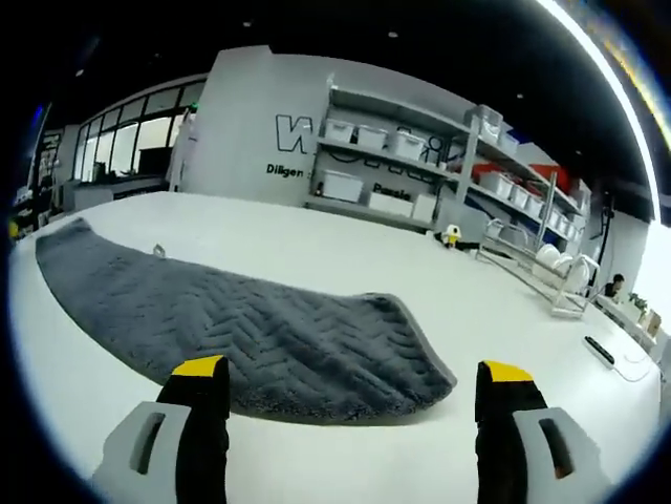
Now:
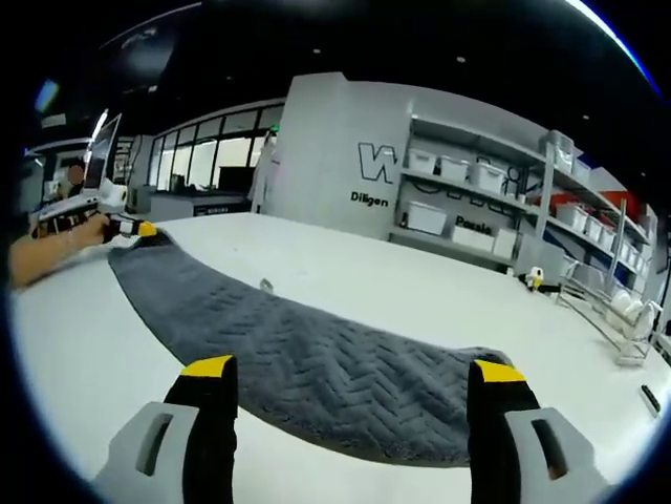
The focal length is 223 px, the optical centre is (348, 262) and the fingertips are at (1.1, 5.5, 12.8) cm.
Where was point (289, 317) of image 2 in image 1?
[169, 273]
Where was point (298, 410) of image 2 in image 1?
[156, 352]
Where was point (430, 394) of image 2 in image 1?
[296, 338]
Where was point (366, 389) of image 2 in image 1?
[227, 333]
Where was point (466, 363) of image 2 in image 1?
[350, 310]
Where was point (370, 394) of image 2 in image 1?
[230, 338]
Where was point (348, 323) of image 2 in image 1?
[225, 274]
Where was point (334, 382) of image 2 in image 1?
[195, 327]
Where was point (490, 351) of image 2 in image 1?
[381, 295]
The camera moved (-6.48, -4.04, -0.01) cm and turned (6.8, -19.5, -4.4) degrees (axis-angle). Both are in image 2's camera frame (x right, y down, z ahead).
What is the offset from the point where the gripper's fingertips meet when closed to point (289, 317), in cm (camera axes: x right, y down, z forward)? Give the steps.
In image 1: (169, 273)
Lens distortion: too large to triangulate
Estimated depth: about 26.3 cm
Right of the camera: about -7.2 cm
Down from the camera: about 6.9 cm
From the fingertips = (right, down, depth) - fingertips = (-7.2, 6.9, 26.3) - (1.1, 5.5, 12.8) = (-8.3, 1.4, 13.5) cm
Between the fingers? no
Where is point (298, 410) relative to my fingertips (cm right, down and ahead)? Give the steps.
In image 1: (156, 352)
Lens distortion: too large to triangulate
Estimated depth: about 14.3 cm
Right of the camera: about -3.9 cm
Down from the camera: about 11.5 cm
From the fingertips = (right, down, depth) - fingertips = (-3.9, 11.5, 14.3) - (1.1, 5.5, 12.8) = (-5.0, 6.0, 1.5) cm
Between the fingers? no
